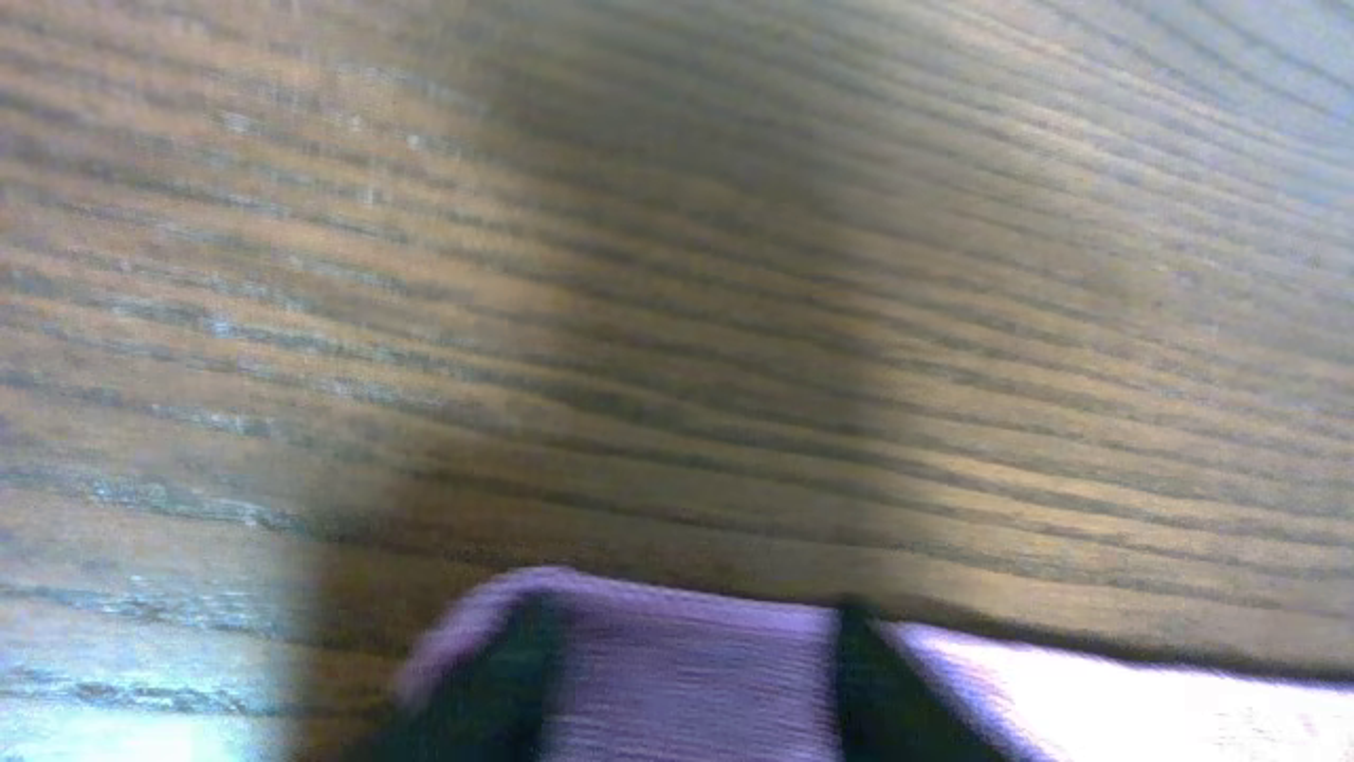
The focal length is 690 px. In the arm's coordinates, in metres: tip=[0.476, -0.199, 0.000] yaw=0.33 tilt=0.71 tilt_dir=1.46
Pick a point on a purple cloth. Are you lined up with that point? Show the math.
Purple cloth: at (699, 669)
Going straight down, the gripper lands at: (658, 618)
Gap right in the picture ≈ 0.007 m
Gap up in the picture ≈ -0.008 m
Picture right, in the arm's axes = (cos(yaw), sin(yaw)) = (cos(0.33), sin(0.33)) = (0.946, 0.324)
Picture up, in the arm's axes = (-sin(yaw), cos(yaw)) = (-0.324, 0.946)
Move = gap right × picture right + gap up × picture up = 0.007 × (0.946, 0.324) + (-0.008) × (-0.324, 0.946) = (0.009, -0.005) m
Target = tip + move = (0.476, -0.199) + (0.009, -0.005) = (0.485, -0.204) m
Length of the move = √(0.009² + (-0.005)²) = 0.010 m
Lined up (within 0.02 m)? 0.010 < 0.02, so yes
